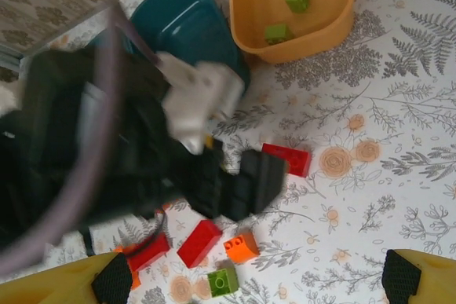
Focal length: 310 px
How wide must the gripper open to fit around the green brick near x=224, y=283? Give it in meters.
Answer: 0.040 metres
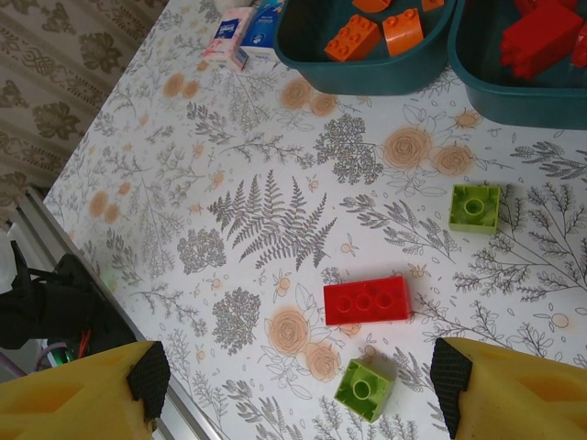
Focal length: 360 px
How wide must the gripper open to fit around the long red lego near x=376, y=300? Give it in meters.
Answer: 0.030 metres
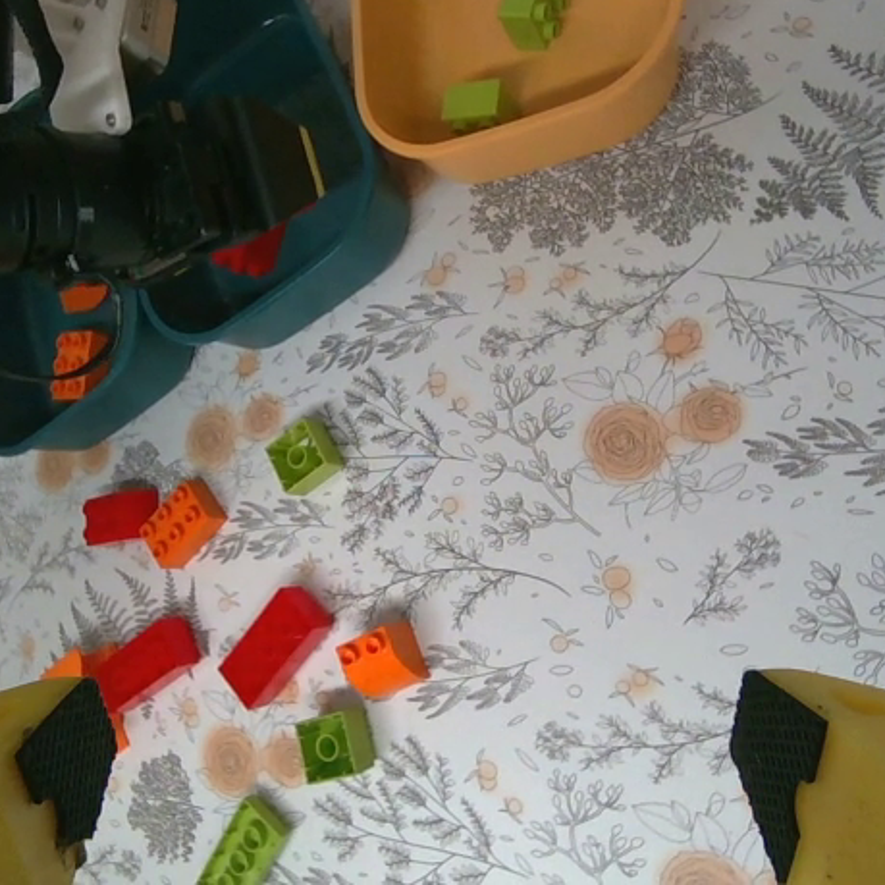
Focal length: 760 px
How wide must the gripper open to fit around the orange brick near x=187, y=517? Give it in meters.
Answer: 0.036 metres
